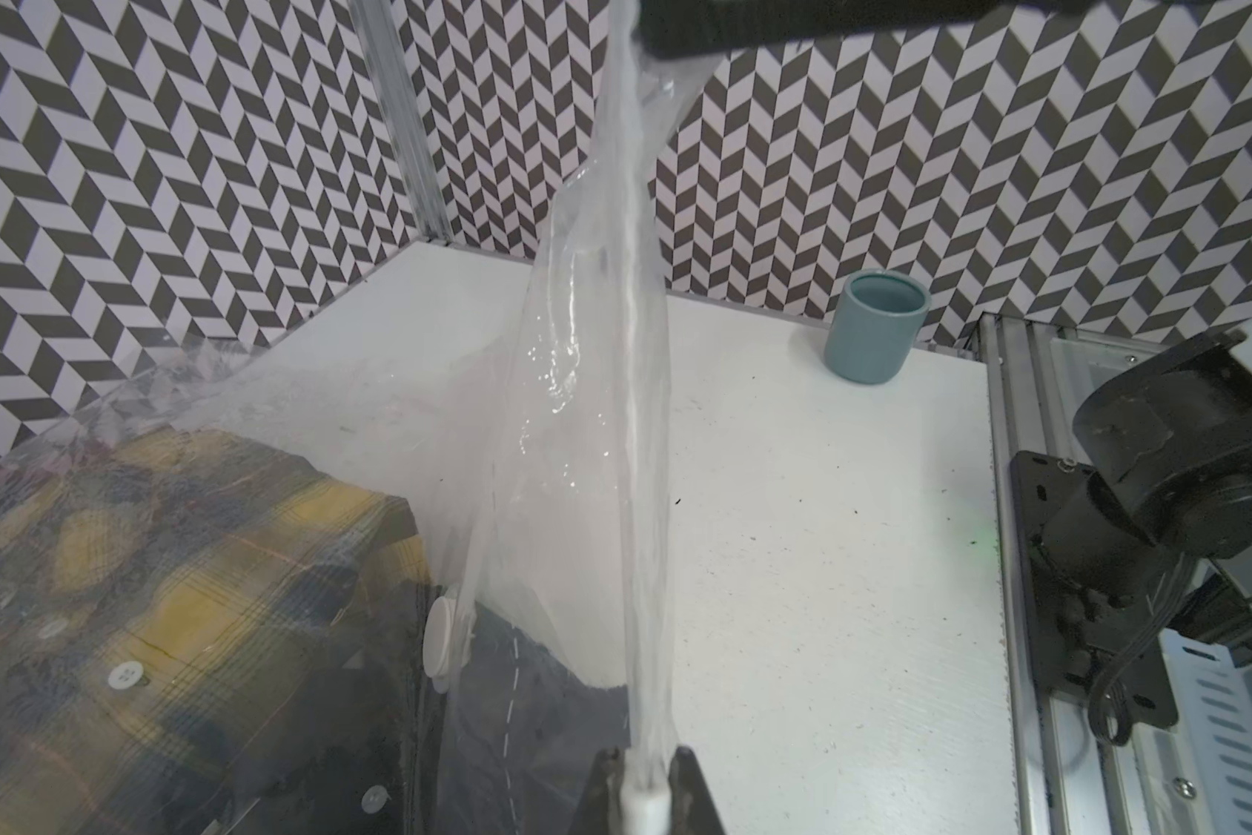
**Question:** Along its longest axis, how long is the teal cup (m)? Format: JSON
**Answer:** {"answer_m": 0.101}

